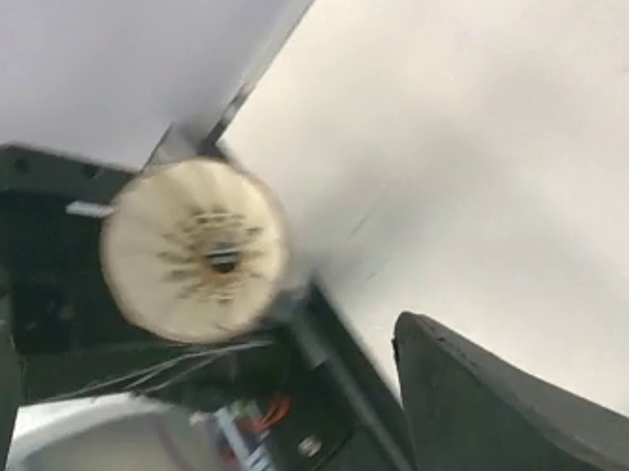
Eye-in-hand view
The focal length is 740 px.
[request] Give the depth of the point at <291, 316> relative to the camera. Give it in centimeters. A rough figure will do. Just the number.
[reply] 65
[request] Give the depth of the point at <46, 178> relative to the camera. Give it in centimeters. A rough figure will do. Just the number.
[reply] 32
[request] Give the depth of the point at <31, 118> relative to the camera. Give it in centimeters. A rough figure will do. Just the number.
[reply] 72
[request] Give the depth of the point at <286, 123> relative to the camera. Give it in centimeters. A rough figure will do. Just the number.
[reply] 70
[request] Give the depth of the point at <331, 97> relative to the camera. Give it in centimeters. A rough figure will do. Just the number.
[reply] 67
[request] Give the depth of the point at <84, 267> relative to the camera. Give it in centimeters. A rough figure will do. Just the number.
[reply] 35
